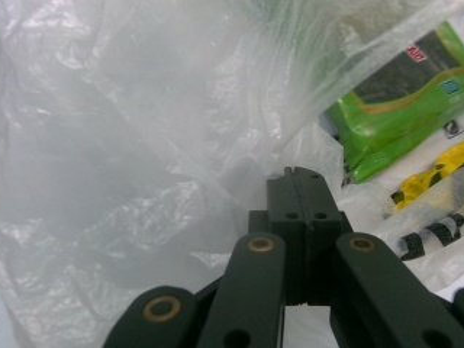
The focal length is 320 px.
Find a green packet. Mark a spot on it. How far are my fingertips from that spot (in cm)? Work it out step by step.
Where the fingertips would meet: at (291, 192), depth ≈ 11.2 cm
Green packet: at (429, 84), depth ≈ 15.7 cm
Ahead = object depth - fingertip depth = 15.7 - 11.2 = 4.5 cm
Right of the fingertips ≈ 7.4 cm
Down from the fingertips ≈ -5.1 cm
Straight-line distance = √(ahead² + right² + down²) = √(4.5² + 7.4² + (-5.1)²) = 10.1 cm
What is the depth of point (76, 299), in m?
0.087
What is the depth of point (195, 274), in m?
0.100
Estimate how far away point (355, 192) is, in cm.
13.3
